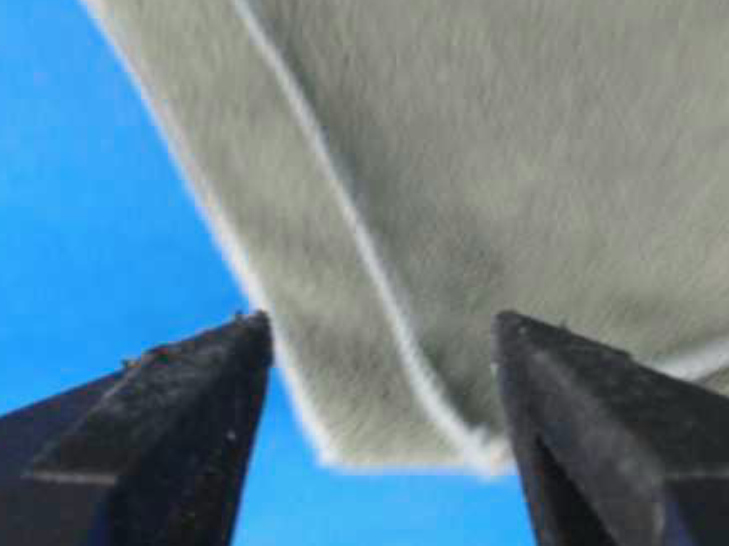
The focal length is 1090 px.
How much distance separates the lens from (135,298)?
0.26m

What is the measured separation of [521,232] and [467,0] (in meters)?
0.05

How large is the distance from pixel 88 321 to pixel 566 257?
0.375ft

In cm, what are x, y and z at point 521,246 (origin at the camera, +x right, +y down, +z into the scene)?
(3.5, -0.6, 24.2)

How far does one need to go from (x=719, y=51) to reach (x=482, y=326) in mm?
77

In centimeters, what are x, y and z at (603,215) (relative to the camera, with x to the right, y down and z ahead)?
(5.2, -1.2, 23.7)

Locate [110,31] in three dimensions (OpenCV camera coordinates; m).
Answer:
(-0.058, -0.055, 0.252)

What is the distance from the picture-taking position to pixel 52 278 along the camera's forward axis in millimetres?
264

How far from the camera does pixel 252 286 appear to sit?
0.25 metres

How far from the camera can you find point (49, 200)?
262mm

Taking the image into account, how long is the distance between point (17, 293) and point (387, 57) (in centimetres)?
10.6

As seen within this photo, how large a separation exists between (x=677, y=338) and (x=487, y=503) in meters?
0.06

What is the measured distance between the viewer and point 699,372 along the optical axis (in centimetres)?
23.7

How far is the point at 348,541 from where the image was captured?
0.26m

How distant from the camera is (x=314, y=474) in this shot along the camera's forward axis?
257mm

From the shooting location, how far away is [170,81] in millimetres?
251

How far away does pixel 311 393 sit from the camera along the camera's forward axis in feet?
0.83

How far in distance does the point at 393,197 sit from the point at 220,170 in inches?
1.59
